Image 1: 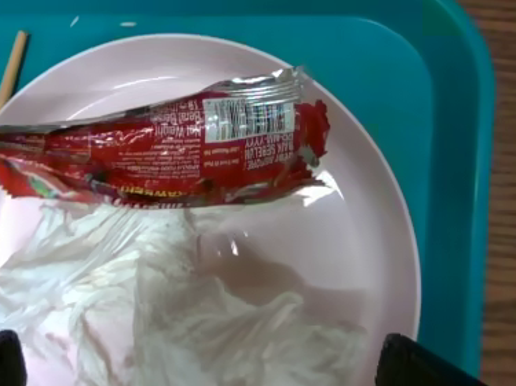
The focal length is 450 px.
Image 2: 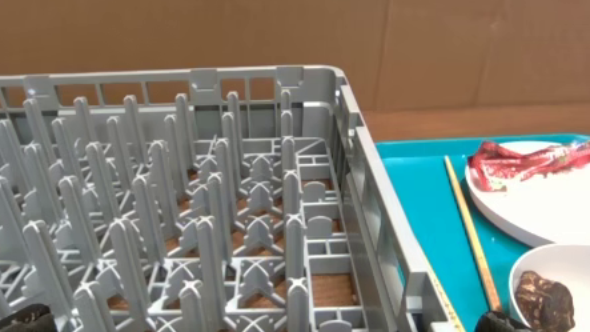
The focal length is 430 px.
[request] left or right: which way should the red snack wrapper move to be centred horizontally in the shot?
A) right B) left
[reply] B)
